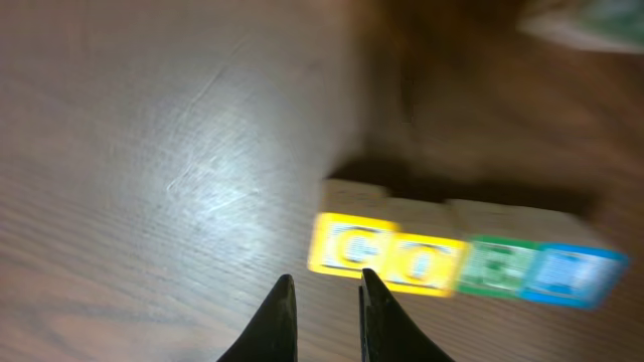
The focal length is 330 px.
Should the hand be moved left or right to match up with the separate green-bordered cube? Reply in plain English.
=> Horizontally, the separate green-bordered cube is offset from the gripper to the right.
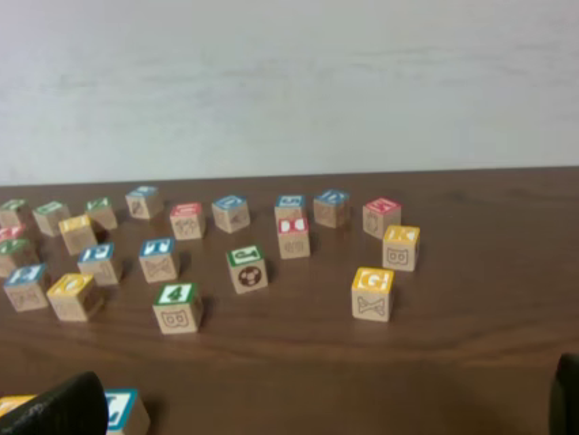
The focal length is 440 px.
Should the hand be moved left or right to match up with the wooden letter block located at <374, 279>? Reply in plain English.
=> Horizontally, the wooden letter block located at <374, 279> is offset from the gripper to the right.
